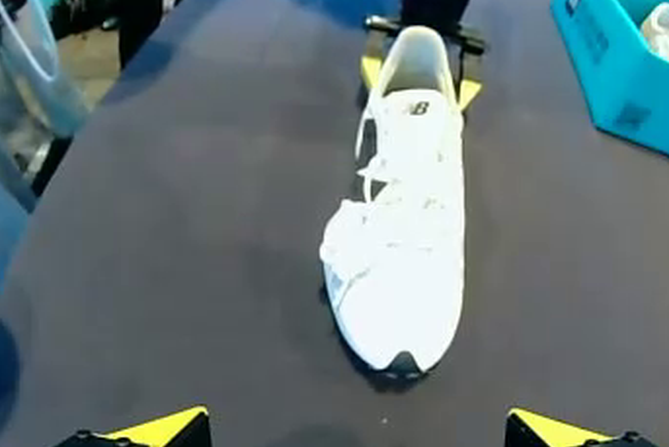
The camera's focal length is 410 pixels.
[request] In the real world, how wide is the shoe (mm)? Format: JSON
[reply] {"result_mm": 90}
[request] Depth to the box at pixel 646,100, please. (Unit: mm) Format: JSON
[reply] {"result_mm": 390}
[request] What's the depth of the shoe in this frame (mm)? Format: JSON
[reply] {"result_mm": 274}
